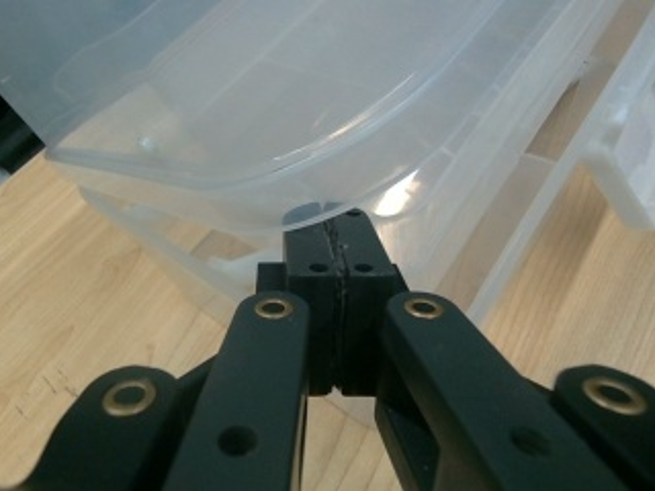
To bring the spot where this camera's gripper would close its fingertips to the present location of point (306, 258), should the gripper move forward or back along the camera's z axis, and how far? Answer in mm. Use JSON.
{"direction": "back", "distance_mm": 18}

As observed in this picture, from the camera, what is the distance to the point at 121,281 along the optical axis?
0.285 m

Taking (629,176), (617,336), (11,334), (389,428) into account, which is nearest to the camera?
(389,428)

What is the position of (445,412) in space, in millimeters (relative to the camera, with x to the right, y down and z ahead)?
(15, 21, 58)

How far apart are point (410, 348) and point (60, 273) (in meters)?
0.305

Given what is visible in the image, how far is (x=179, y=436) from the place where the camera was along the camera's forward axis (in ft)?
0.195

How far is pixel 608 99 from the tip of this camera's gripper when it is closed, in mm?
134

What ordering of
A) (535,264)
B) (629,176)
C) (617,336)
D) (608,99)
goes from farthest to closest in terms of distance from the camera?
(535,264) > (617,336) > (629,176) > (608,99)

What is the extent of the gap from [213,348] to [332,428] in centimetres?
8.0

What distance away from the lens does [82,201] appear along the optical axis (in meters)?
0.335

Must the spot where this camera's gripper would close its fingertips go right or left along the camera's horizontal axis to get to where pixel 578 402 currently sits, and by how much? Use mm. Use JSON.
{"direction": "right", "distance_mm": 32}

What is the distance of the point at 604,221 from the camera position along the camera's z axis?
10.18 inches

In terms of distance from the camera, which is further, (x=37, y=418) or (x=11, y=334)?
(x=11, y=334)

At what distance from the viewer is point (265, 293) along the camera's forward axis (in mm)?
83

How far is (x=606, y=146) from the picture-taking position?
0.579ft

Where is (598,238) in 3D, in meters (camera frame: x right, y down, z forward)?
(0.146, -0.004, 0.253)

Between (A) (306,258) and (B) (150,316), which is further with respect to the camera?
(B) (150,316)

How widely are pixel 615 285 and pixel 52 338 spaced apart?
32.3cm

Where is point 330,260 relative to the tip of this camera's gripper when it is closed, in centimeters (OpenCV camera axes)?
(0.0, 0.1, -1.9)

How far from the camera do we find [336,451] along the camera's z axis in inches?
8.17

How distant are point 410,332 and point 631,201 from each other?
16.2 centimetres

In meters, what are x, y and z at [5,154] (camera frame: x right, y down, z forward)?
(-1.205, -0.341, 1.549)

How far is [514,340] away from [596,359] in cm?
3.5

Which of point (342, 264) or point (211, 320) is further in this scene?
point (211, 320)

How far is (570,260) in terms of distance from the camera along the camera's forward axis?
0.248 meters

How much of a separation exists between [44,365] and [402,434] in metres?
0.262

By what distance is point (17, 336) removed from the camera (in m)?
0.272
